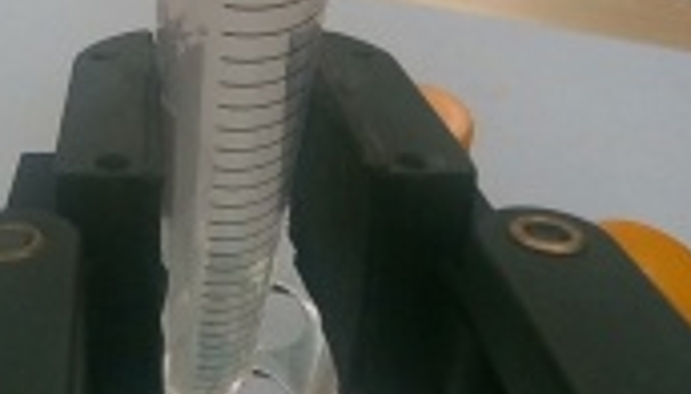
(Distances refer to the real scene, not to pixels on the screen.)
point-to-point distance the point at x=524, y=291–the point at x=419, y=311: 16 mm.
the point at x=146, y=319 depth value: 81 mm.
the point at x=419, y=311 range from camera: 86 mm.
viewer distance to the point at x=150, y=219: 79 mm.
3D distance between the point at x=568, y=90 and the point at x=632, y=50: 53 mm.
